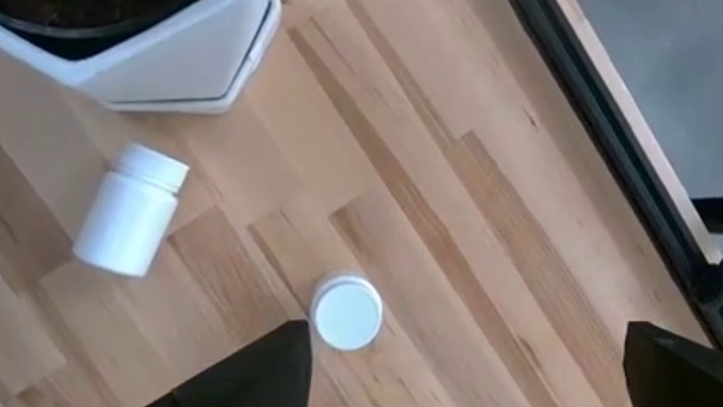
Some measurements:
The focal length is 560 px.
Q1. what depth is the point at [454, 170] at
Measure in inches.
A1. I'd estimate 14.7 in.

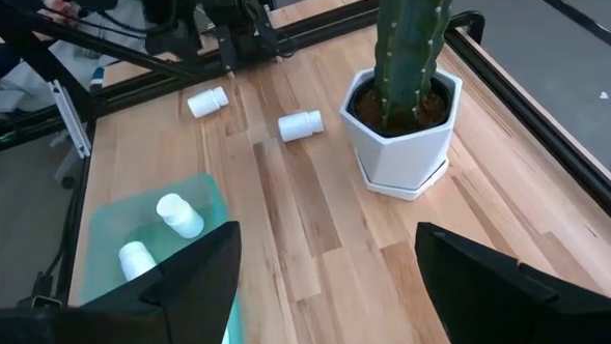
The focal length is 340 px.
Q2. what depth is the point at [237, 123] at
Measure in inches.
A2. I'd estimate 24.7 in.

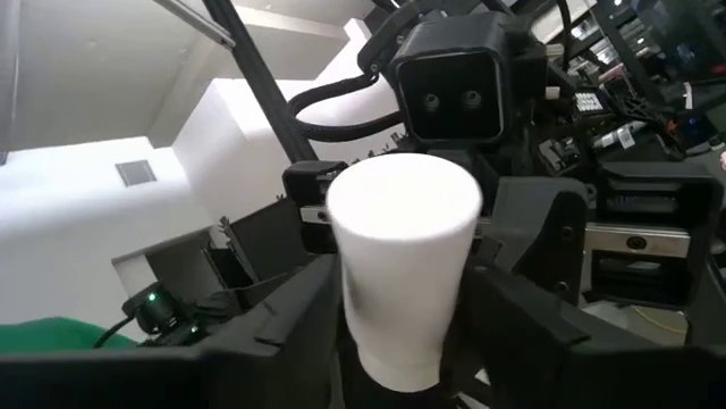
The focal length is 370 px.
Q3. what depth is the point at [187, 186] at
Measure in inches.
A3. I'd estimate 142.3 in.

